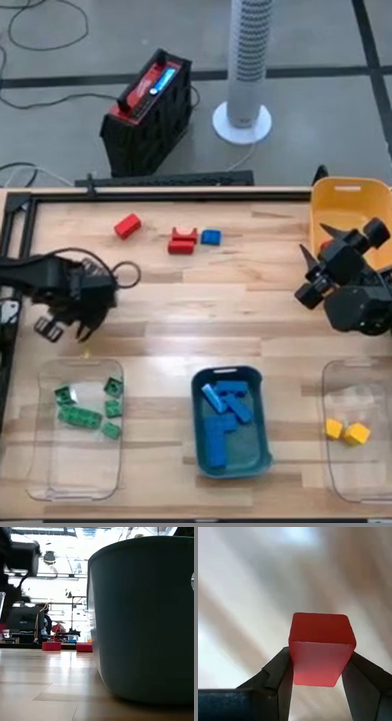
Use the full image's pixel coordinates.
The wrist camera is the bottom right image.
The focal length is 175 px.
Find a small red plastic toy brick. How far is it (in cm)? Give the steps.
Location: (320, 648)
Edges: (289, 648), (353, 651)
Span in the image = sqrt((353 - 289)^2 + (651 - 648)^2) = 64 px
Real span: about 2.9 cm
Distance from the camera = focal length * real span / span in the image = 175 * 2.9 / 64 = 7.9 cm
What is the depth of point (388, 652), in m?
0.16
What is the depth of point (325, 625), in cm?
8.4
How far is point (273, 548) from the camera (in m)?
0.12
